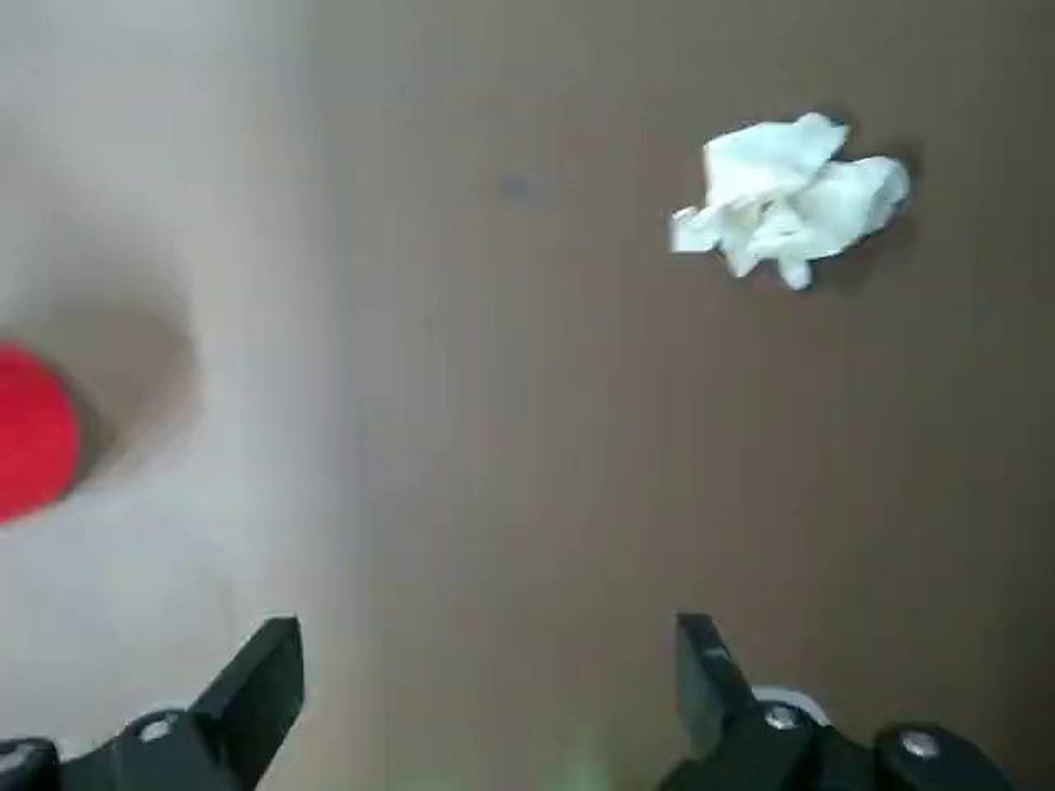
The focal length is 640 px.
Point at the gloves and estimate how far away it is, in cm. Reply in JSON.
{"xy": [790, 198], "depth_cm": 58.8}
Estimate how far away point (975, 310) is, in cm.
60.6
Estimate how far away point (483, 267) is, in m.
0.604
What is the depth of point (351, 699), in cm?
67.7
